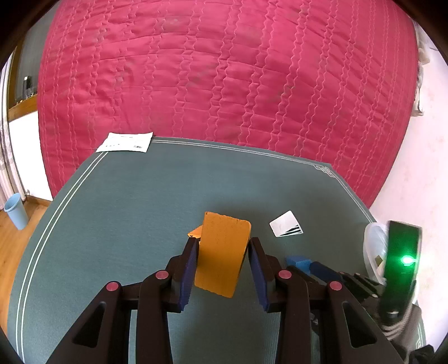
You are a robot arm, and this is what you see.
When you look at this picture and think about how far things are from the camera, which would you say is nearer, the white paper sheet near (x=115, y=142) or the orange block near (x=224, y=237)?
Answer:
the orange block
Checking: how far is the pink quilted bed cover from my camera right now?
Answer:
15.3 in
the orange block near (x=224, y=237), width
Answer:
1.2 in
